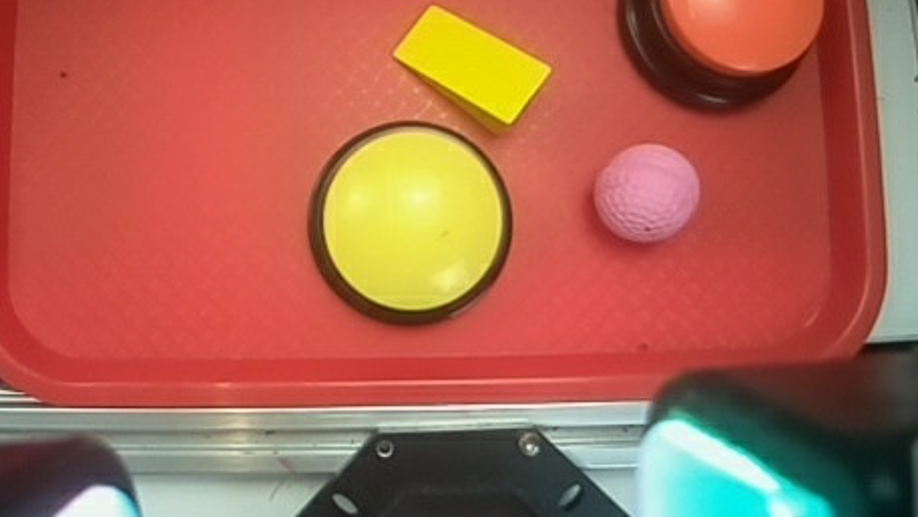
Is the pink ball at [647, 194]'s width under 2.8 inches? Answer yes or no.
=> Yes
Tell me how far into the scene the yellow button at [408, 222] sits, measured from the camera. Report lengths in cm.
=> ~25.6 centimetres
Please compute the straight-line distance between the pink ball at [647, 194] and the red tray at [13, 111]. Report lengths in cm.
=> ~27.9 centimetres
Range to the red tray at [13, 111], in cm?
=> ~29.6 centimetres
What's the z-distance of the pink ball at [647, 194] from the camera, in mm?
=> ~254 millimetres
